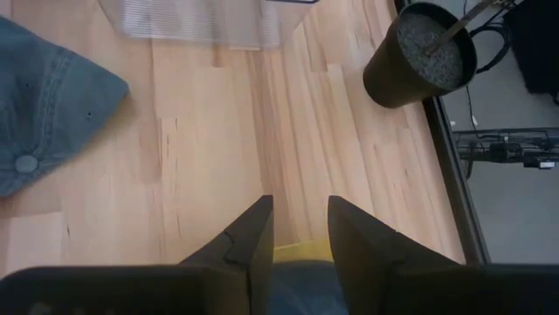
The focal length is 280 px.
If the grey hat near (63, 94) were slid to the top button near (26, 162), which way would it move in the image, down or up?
down

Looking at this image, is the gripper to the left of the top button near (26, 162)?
no

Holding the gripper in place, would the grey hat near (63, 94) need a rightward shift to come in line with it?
yes

